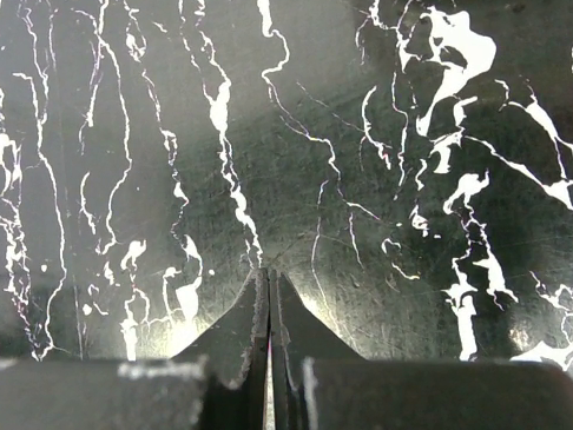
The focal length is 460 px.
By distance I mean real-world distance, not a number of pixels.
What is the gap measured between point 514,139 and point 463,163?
2.2 cm

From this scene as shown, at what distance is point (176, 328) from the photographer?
0.862 ft

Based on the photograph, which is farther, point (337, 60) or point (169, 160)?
point (169, 160)

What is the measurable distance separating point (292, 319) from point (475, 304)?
0.13 m

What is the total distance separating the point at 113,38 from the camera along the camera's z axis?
0.965 feet

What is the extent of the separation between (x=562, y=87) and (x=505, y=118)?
2.4cm

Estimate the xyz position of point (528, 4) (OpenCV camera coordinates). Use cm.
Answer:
(10.3, -8.9, 19.7)

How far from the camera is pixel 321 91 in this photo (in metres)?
0.23

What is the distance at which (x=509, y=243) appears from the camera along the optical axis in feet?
0.64

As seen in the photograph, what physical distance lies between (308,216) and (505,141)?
95mm

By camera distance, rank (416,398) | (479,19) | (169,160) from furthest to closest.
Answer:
(169,160), (479,19), (416,398)

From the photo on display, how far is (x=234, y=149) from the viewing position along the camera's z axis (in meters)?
0.25

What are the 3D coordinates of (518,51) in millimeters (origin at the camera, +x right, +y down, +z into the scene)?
(98, -70, 198)

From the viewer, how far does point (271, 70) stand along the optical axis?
24.6cm

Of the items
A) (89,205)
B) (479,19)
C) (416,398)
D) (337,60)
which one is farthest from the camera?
(89,205)

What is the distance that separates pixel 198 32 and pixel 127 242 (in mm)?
132

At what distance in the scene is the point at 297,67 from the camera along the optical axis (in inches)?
9.45

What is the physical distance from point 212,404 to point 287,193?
0.20 metres

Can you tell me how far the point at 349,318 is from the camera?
222 mm

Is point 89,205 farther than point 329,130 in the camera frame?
Yes

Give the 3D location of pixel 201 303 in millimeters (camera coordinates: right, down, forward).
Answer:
(-48, 50, 257)

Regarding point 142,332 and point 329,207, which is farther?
point 142,332

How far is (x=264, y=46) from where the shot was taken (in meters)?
0.25
